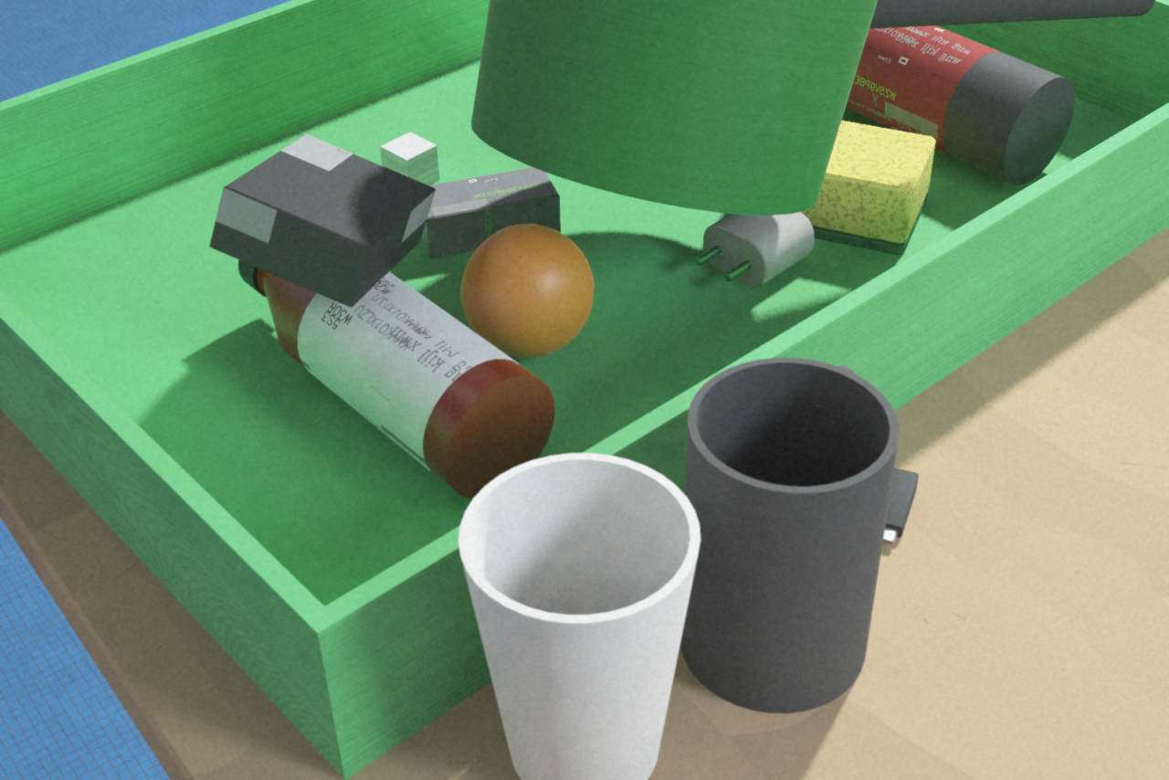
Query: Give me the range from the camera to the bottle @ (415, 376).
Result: Roughly 60.9 cm.
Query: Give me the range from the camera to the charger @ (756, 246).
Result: Roughly 72.6 cm.
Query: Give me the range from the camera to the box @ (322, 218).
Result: Roughly 62.2 cm.
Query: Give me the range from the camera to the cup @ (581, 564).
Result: Roughly 51.7 cm.
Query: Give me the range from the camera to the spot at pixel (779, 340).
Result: Roughly 59.0 cm.
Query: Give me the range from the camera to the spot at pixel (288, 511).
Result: Roughly 62.3 cm.
